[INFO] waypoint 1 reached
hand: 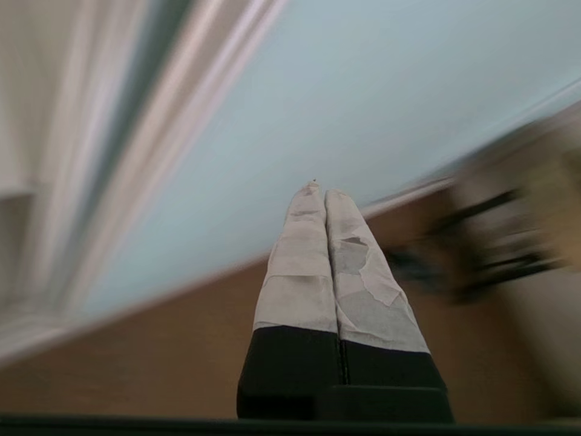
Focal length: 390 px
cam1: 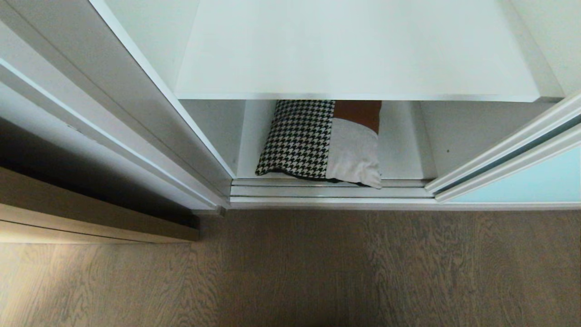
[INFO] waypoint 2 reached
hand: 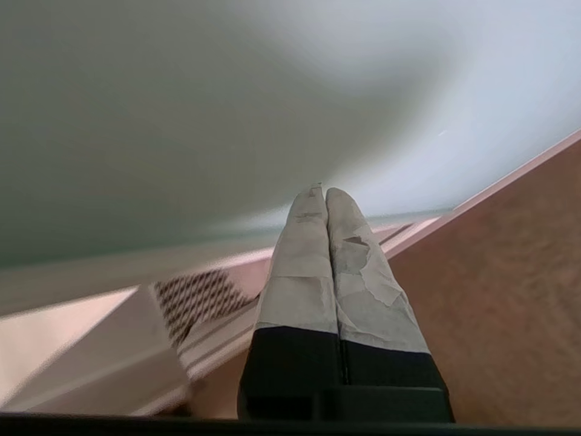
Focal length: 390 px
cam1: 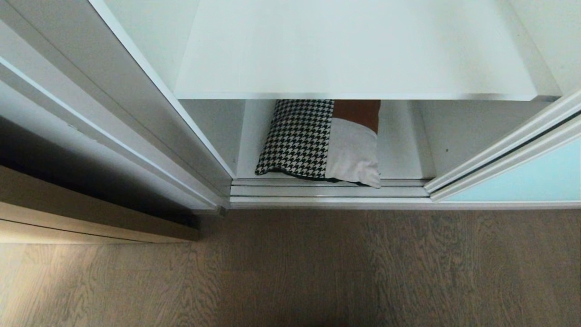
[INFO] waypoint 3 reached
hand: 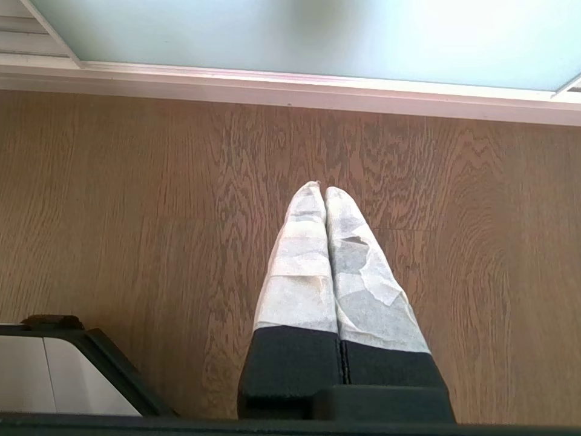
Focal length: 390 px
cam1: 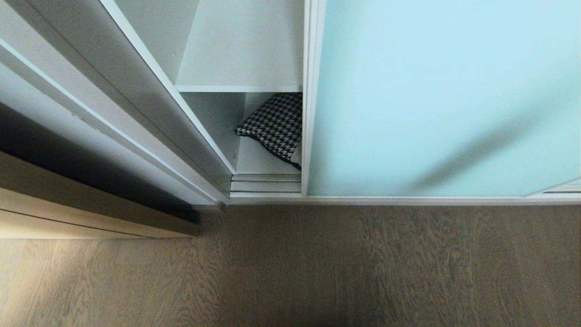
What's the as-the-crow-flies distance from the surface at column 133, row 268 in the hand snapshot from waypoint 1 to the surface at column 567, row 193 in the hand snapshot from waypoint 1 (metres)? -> 1.378
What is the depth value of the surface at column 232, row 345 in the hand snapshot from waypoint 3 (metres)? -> 0.675
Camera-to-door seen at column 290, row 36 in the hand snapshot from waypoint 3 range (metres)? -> 0.591
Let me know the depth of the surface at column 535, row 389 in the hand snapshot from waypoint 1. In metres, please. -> 1.684
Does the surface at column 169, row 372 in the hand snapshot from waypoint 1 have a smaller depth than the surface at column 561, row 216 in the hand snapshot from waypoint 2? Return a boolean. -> false
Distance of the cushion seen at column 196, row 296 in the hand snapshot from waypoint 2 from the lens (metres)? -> 0.782
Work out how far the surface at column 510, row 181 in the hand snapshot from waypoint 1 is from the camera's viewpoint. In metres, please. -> 1.728
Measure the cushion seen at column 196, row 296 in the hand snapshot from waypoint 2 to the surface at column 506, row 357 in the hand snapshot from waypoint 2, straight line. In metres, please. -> 0.617
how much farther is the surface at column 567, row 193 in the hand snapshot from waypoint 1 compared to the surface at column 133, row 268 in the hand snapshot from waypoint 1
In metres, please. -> 0.653
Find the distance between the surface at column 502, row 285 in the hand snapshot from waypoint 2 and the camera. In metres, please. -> 0.747
